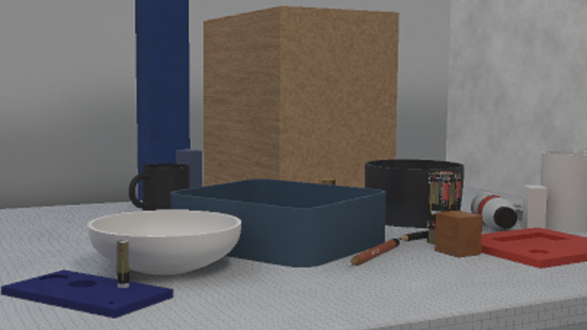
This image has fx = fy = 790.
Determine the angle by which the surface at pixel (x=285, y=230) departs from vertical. Roughly 0 deg.
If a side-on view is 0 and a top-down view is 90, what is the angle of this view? Roughly 6 deg.
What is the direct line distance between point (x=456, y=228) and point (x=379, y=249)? Roughly 10 cm.
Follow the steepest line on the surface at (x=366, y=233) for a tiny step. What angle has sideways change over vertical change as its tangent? Roughly 0 deg.
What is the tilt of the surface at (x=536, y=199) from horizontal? Roughly 89 deg.
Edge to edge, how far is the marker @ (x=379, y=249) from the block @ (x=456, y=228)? Roughly 5 cm.
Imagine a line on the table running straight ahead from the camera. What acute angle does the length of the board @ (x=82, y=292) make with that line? Roughly 60 deg.
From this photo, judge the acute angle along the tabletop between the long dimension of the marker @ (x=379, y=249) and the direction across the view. Roughly 62 deg.
